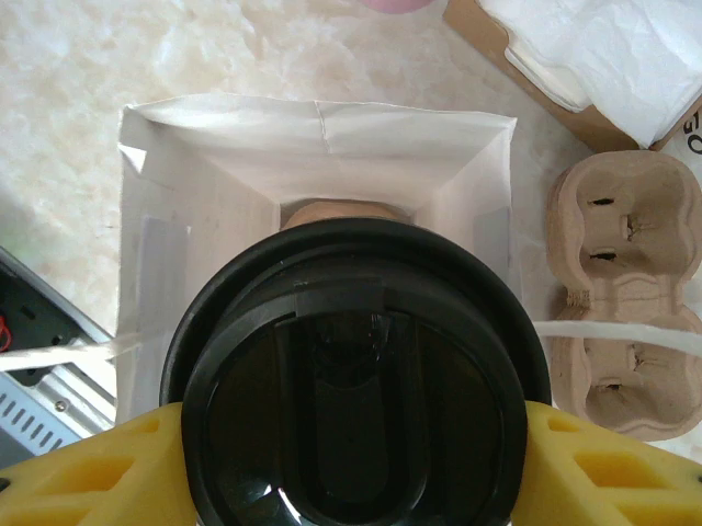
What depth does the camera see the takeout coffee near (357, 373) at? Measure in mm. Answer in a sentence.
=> The estimated depth of the takeout coffee near (357, 373) from the camera is 83 millimeters.
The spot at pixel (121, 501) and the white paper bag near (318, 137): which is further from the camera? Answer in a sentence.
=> Comparing how far the spot at pixel (121, 501) and the white paper bag near (318, 137) are from the camera, the farther is the white paper bag near (318, 137).
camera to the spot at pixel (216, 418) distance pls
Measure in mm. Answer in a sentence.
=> The spot at pixel (216, 418) appears at a camera distance of 82 millimeters.
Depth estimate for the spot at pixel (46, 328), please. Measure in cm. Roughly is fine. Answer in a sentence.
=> The spot at pixel (46, 328) lies at roughly 38 centimeters from the camera.
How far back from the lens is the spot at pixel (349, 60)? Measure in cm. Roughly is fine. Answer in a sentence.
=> The distance between the lens and the spot at pixel (349, 60) is 39 centimeters.
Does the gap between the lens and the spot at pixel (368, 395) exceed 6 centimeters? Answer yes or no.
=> Yes
